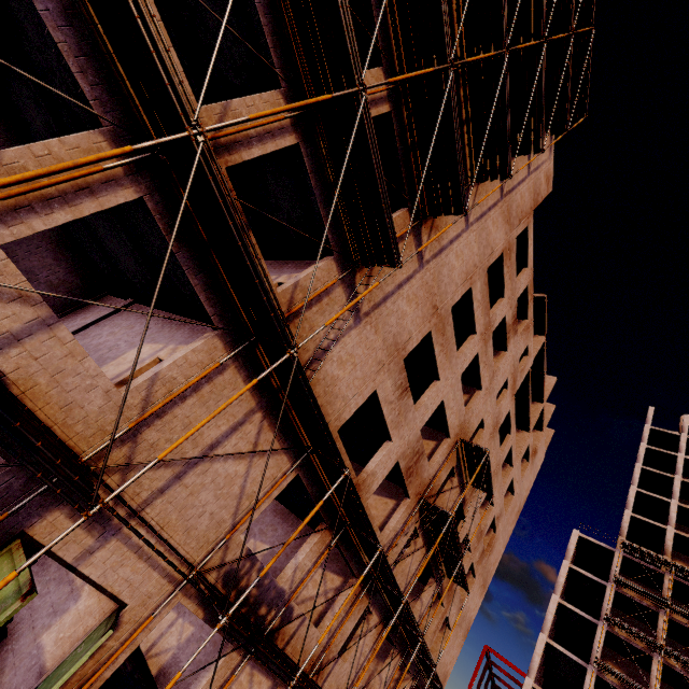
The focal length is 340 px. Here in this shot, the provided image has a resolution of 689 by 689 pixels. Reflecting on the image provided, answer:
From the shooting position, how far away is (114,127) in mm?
5727

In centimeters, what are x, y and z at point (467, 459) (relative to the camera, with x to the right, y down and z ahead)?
(689, 641, 1925)

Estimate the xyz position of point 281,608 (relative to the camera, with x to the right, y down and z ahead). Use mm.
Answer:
(-1975, 8289, 10805)

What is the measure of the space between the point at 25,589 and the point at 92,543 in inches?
62.0

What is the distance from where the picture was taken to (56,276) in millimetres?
14703

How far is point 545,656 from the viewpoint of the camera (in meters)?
35.7

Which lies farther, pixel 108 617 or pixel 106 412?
pixel 108 617

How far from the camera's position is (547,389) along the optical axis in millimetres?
34875

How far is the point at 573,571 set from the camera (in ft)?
124

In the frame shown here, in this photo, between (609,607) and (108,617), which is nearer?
(108,617)

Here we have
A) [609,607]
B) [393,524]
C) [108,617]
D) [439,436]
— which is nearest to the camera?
[108,617]

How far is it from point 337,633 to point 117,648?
8.55 metres

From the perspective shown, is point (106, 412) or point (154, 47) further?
point (106, 412)

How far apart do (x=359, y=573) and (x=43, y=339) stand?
13.5 m

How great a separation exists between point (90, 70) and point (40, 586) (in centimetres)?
1159

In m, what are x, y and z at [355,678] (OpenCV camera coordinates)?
(0.50, 14.69, 15.14)

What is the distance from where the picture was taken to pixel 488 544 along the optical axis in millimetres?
28109

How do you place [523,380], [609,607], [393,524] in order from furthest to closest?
[609,607] → [523,380] → [393,524]

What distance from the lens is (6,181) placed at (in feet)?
12.3

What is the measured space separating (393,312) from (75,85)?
380 inches

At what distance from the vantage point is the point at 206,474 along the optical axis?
807 cm

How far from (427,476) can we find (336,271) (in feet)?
38.8

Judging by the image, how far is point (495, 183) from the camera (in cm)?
1673
